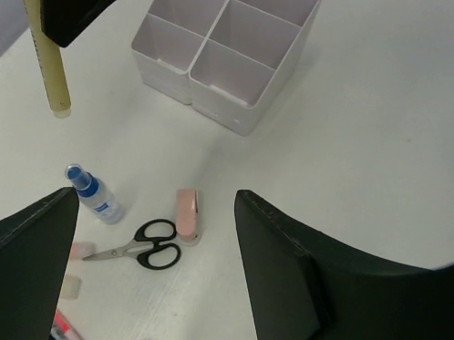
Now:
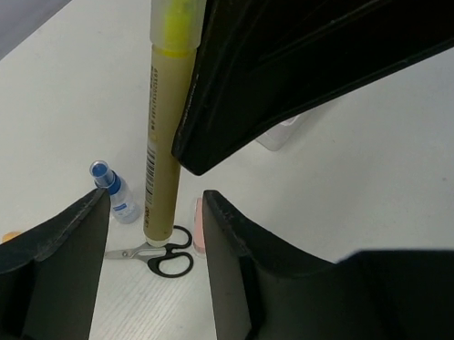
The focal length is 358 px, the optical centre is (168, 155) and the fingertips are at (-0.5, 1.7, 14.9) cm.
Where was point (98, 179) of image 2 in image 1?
[73, 181]
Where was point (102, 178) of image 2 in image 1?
[77, 180]
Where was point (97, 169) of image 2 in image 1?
[72, 172]
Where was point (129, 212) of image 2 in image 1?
[113, 212]
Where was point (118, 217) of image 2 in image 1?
[103, 218]
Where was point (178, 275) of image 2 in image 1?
[167, 266]
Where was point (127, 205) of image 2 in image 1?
[109, 205]
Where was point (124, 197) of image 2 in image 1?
[104, 197]
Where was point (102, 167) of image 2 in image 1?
[77, 170]
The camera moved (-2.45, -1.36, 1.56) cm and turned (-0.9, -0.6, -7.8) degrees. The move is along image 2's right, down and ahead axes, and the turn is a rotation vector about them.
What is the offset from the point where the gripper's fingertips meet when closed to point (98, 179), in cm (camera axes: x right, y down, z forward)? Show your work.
Same point in image 1: (73, 181)
Lens distortion: small
Without the rotation = (73, 181) rotated by (0.9, 0.6, 7.8) degrees = (75, 162)
Parallax in x = 75 − 98 = -23 px
Pixels from centre = 75 − 168 = -93 px
Depth = (focal length × move right − pixels from centre × move ahead) / parallax = (358 × (-2.45) − (-93) × 1.56) / (-23) = (-877.1 − (-145.08)) / (-23) = -732.02 / (-23) = 31.8 cm
Right of the camera = (x − centre x) × depth / focal length = (98 − 168) × 31.8 / 358 = -6.2 cm
Down from the camera = (y − centre y) × depth / focal length = (179 − 155) × 31.8 / 358 = 2.1 cm
From the fingertips = (right, down, depth) − fingertips = (-6.2, 2.1, 31.8) − (-0.5, 1.7, 14.9) = (-5.7, 0.4, 16.9) cm
Between the fingers? no
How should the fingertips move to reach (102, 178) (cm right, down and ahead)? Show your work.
Same point in image 1: (77, 180)
Lens distortion: small
Without the rotation = (77, 180) rotated by (0.9, 0.6, 7.8) degrees = (79, 162)
Parallax in x = 79 − 102 = -23 px
Pixels from centre = 79 − 168 = -89 px
Depth = (focal length × move right − pixels from centre × move ahead) / parallax = (358 × (-2.45) − (-89) × 1.56) / (-23) = (-877.1 − (-138.84)) / (-23) = -738.26 / (-23) = 32.1 cm
Right of the camera = (x − centre x) × depth / focal length = (102 − 168) × 32.1 / 358 = -5.9 cm
Down from the camera = (y − centre y) × depth / focal length = (178 − 155) × 32.1 / 358 = 2.1 cm
From the fingertips = (right, down, depth) − fingertips = (-5.9, 2.1, 32.1) − (-0.5, 1.7, 14.9) = (-5.4, 0.4, 17.2) cm
Between the fingers? no
